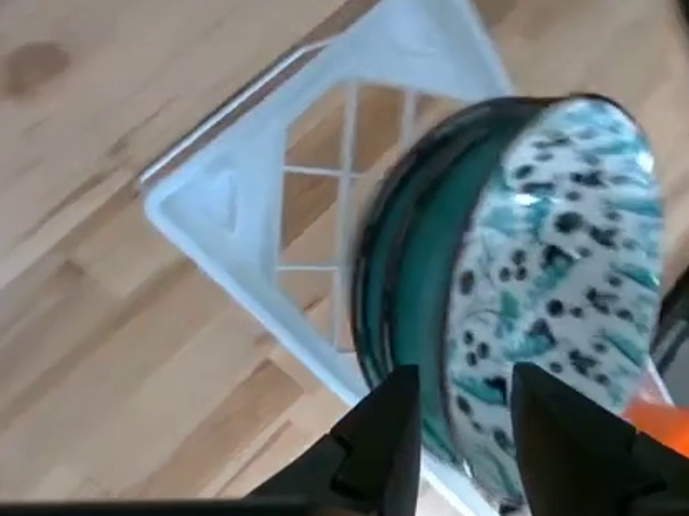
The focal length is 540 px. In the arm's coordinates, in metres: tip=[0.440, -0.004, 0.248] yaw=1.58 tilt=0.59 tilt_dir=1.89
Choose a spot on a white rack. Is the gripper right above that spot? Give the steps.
White rack: at (415, 48)
Spot straight below the gripper: (288, 294)
Offset right in the picture ≈ 0.052 m
Offset up in the picture ≈ 0.093 m
Picture right, in the arm's axes = (cos(yaw), sin(yaw)) = (cos(1.58), sin(1.58)) = (-0.009, 1.000)
Picture up, in the arm's axes = (-sin(yaw), cos(yaw)) = (-1.000, -0.009)
Move = offset right · picture right + offset up · picture up = 0.052 · (-0.009, 1.000) + 0.093 · (-1.000, -0.009) = (-0.093, 0.051) m
Goal = tip + move = (0.440, -0.004) + (-0.093, 0.051) = (0.347, 0.047) m
Length of the move = √((-0.093)² + 0.051²) = 0.106 m
Lined up (within 0.02 m)? 0.106 ≥ 0.02, so no
